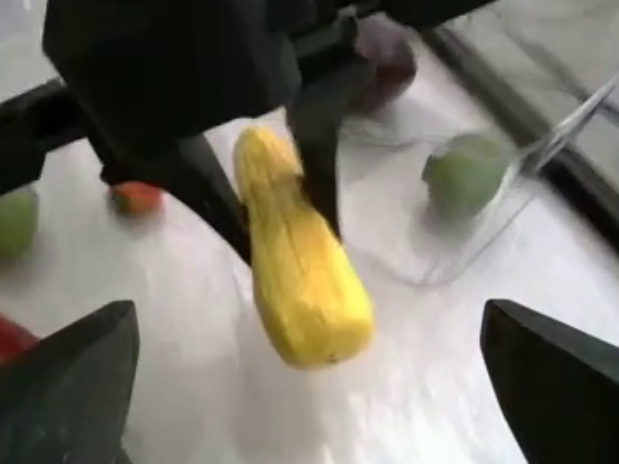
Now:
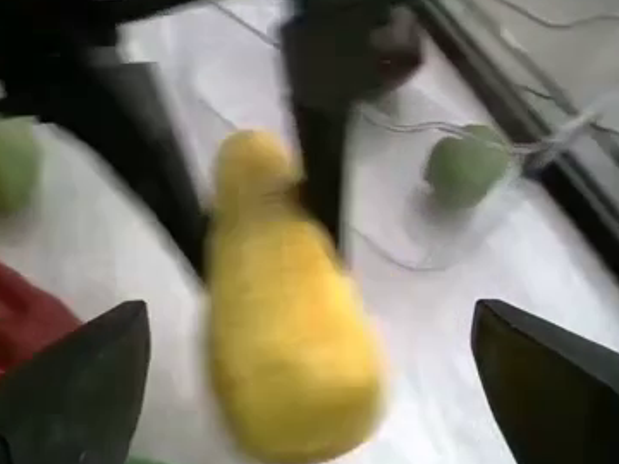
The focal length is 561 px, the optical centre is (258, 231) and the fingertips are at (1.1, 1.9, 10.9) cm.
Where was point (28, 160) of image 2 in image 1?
[27, 208]
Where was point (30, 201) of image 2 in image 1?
[32, 249]
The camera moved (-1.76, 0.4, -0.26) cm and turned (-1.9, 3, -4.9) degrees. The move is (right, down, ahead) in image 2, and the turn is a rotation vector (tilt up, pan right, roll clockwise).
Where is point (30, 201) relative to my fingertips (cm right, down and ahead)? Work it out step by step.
Same point in image 1: (32, 249)
Lens distortion: small
With the camera's turn undone = (32, 249) rotated by (1.9, -3, 4.9) degrees = (-3, 210)
Shift in x = -3 − 30 = -33 px
Pixels from centre = -3 − 258 = -261 px
Depth = (focal length × move right − pixels from centre × move ahead) / shift = (561 × (-1.76) − (-261) × (-0.26)) / (-33) = (-987.36 − 67.86) / (-33) = -1055.22 / (-33) = 32.0 cm
Right of the camera = (x − centre x) × depth / focal length = (30 − 258) × 32.0 / 561 = -13.0 cm
Down from the camera = (y − centre y) × depth / focal length = (201 − 231) × 32.0 / 561 = -1.7 cm
Offset = (right, down, depth) − fingertips = (-13.0, -1.7, 32.0) − (1.1, 1.9, 10.9) = (-14.1, -3.6, 21.1) cm
Between the fingers? no
